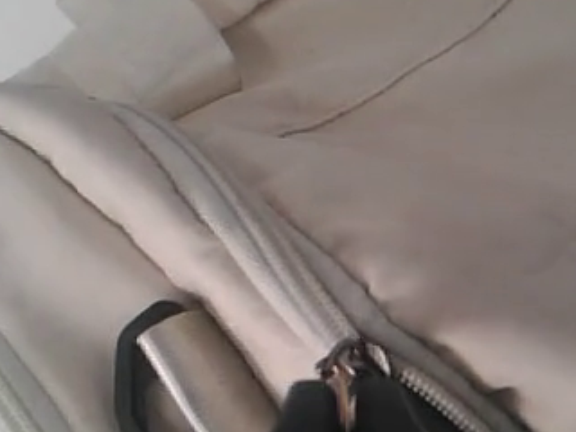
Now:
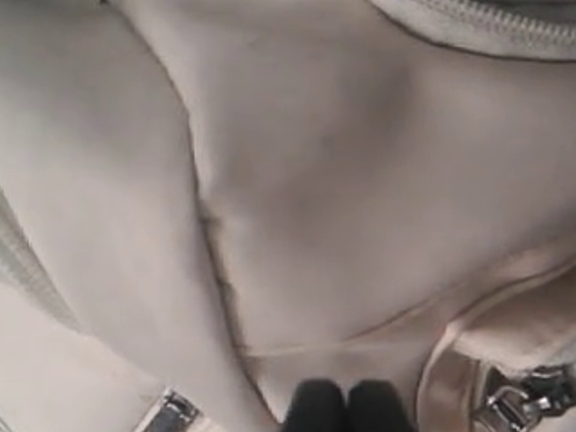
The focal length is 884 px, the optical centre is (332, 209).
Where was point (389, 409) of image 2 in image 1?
on the gripper
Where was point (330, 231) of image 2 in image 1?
out of view
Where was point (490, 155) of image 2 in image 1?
out of view
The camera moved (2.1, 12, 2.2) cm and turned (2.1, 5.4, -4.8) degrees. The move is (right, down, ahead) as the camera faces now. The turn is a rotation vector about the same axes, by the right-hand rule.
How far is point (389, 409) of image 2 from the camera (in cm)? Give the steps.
Match in image 1: it moves with the camera, so can't triangulate
Depth ≈ 10.6 cm
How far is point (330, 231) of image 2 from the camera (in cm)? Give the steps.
Match in image 1: out of view, so can't triangulate
Depth ≈ 15.9 cm
